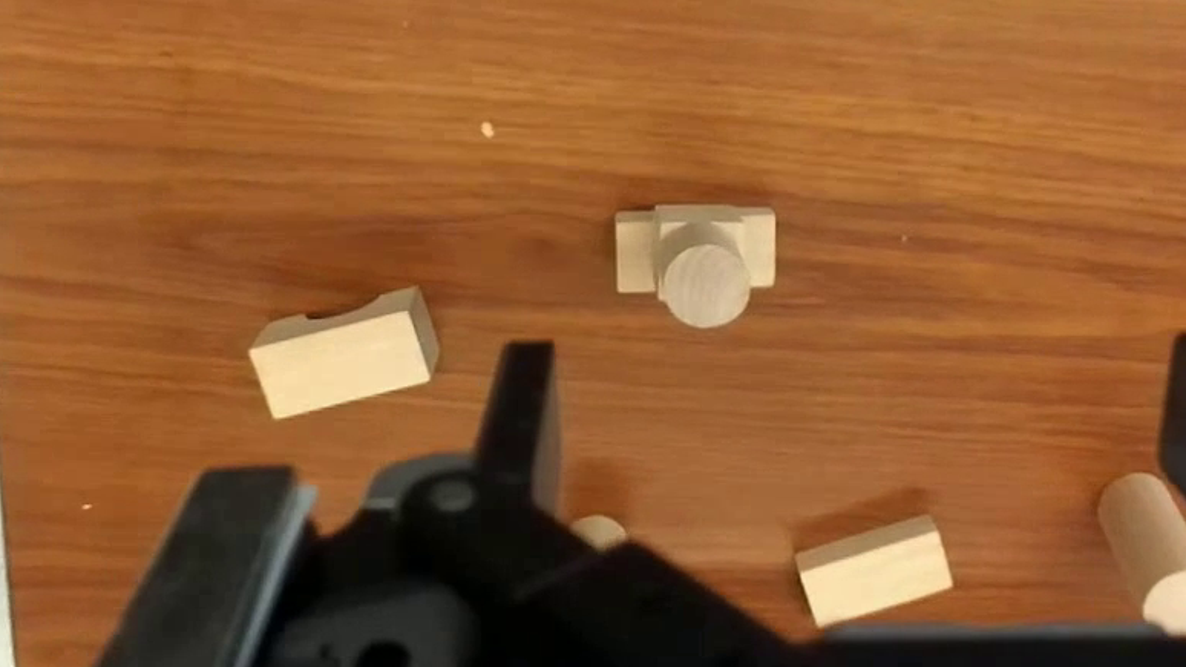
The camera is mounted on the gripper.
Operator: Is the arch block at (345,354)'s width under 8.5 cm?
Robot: Yes
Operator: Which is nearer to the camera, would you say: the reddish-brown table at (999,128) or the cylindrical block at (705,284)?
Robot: The cylindrical block
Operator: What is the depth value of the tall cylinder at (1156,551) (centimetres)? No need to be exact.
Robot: 50 cm
